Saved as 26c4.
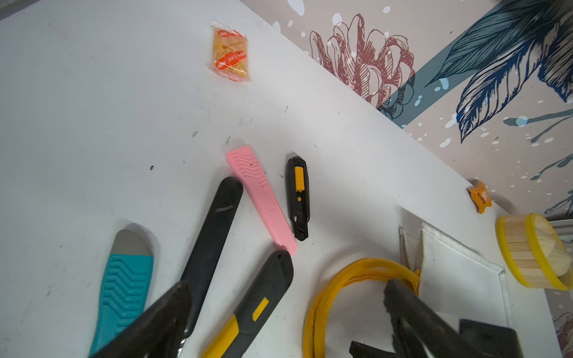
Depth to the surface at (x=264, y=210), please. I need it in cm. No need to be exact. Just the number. 24
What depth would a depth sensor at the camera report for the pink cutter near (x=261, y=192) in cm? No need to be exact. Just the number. 25
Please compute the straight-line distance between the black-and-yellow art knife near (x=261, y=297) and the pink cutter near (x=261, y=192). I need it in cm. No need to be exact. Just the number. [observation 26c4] 11
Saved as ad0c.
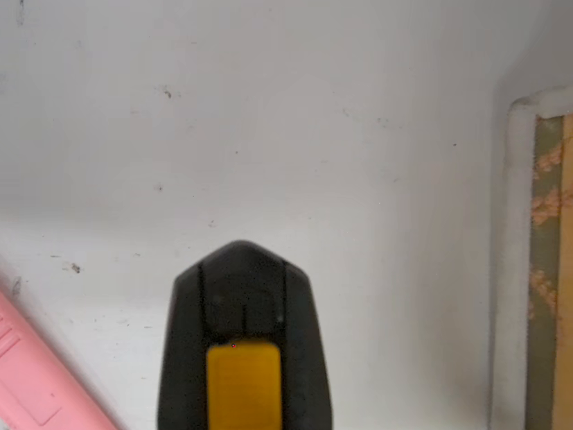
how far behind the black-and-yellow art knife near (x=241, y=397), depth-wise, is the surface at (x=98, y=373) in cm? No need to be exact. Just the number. 11
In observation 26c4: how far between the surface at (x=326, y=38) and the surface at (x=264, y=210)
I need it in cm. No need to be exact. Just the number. 35
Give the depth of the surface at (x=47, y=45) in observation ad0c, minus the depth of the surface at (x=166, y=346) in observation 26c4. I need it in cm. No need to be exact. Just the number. 12
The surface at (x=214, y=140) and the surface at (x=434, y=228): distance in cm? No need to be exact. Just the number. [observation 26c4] 44
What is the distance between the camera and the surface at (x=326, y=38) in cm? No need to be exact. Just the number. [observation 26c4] 40
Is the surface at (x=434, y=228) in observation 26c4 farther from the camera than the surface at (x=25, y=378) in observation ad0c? Yes
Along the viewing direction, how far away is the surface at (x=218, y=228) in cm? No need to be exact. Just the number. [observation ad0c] 21
